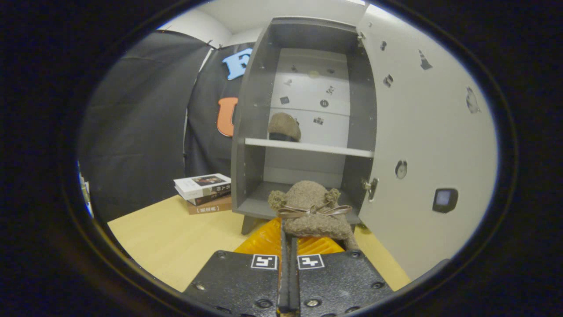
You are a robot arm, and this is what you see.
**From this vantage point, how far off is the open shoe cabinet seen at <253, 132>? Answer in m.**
0.423

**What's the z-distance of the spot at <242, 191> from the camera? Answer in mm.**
391

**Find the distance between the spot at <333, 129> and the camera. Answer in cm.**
57.4

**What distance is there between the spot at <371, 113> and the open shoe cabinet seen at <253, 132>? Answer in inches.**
14.3

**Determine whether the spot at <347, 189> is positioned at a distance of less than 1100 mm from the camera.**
Yes

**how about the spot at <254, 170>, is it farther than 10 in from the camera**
Yes

